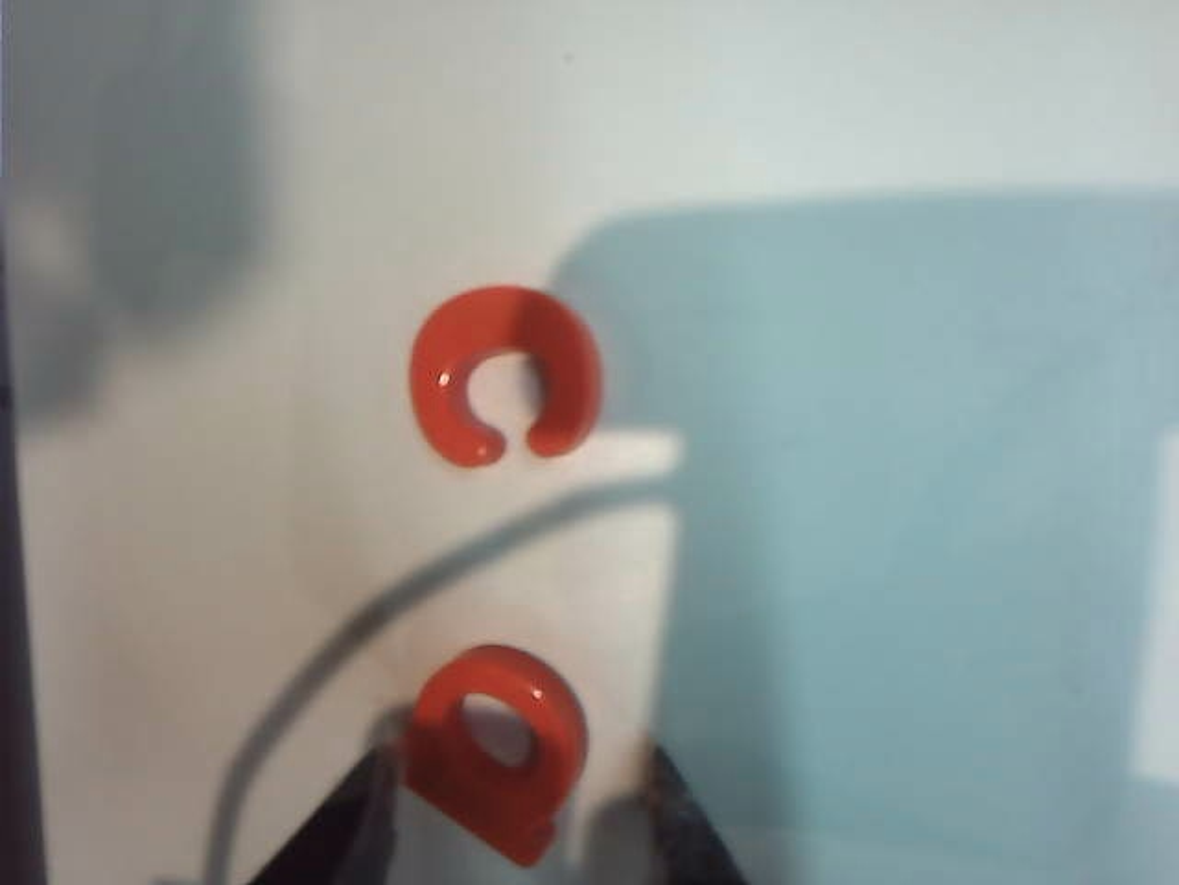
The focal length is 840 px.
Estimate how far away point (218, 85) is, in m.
0.112
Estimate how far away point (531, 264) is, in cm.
10.3
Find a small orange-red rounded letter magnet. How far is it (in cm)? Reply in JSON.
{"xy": [509, 802], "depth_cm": 10.3}
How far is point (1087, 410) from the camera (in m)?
0.089
